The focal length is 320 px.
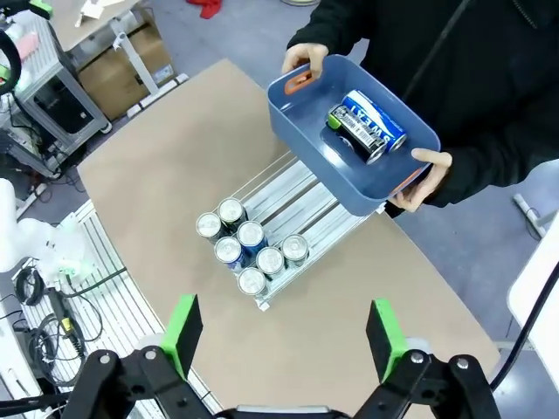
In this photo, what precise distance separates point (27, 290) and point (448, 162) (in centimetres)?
131.5

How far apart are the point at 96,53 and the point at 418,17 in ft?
6.652

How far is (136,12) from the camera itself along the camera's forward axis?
68.25 inches

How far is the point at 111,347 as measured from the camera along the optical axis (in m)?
0.808

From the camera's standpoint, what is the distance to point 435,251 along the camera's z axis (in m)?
1.597

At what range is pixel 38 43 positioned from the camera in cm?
130.2

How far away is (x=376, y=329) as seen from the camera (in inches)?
4.89

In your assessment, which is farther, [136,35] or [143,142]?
[136,35]

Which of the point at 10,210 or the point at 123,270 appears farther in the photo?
the point at 123,270

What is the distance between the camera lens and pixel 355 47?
2016 millimetres

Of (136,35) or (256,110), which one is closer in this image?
(256,110)

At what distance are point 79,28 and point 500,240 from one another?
268.1 centimetres

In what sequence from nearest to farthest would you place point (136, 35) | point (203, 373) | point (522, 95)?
point (522, 95) < point (203, 373) < point (136, 35)

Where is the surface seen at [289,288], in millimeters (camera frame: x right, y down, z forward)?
(27, 163, 707)

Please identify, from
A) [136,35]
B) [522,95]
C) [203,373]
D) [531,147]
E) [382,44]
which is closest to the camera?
[522,95]

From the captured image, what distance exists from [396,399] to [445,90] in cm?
57.6

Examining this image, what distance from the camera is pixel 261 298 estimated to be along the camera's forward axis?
26.76 inches

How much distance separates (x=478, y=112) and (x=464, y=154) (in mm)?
102

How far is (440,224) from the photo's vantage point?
1638mm

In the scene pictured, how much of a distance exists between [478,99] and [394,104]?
16.2 centimetres

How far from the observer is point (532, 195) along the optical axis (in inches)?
64.81

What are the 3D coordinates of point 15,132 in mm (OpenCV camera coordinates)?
(-1763, -572, 1517)

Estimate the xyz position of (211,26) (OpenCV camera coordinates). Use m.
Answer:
(-0.525, -1.516, 2.140)
